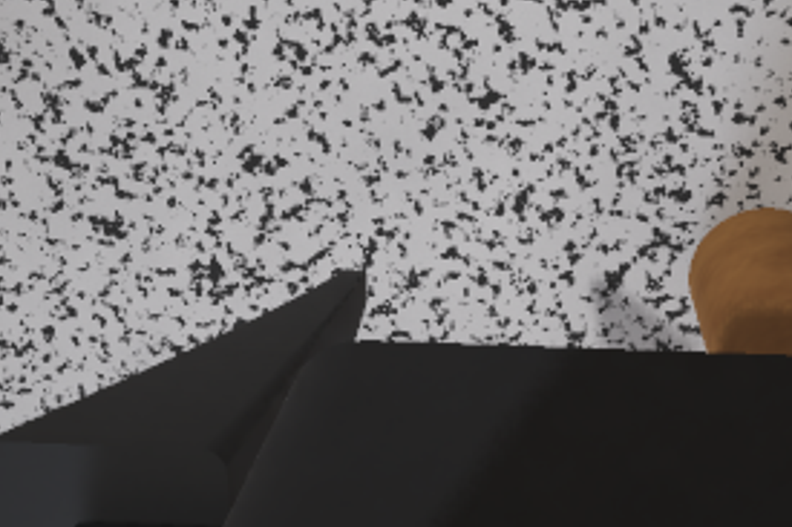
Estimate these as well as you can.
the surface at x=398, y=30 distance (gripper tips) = 11.3 centimeters
